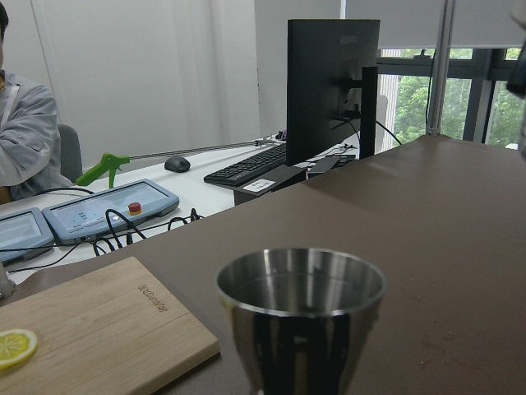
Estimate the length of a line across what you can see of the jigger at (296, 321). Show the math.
Actual size ~ 7.8 cm
Edge pixels: (229, 321), (373, 321)
Apparent size = 373 - 229 = 144 px
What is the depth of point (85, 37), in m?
2.281
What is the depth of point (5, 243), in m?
0.834
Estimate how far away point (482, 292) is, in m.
0.499
